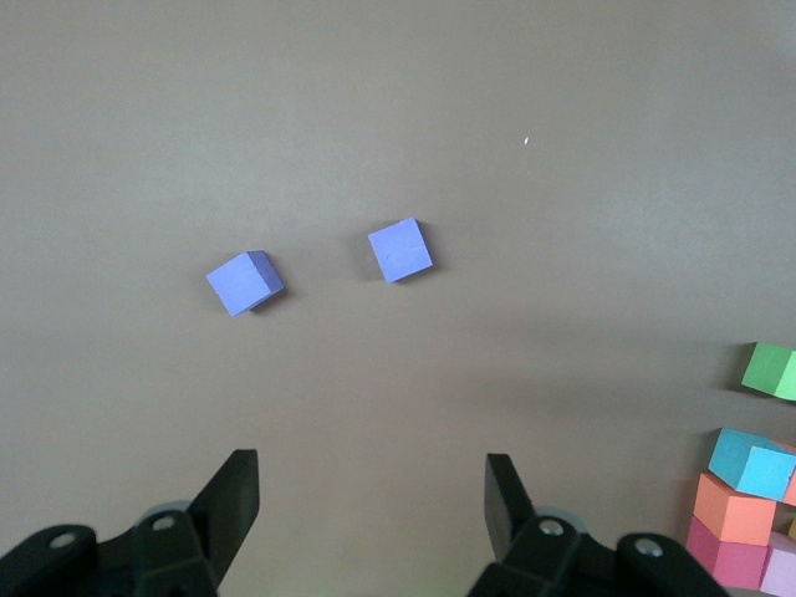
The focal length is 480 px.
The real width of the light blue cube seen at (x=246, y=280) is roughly 3.0in.
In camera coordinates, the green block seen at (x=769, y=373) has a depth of 23.5in.
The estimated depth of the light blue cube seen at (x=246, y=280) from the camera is 23.0in.
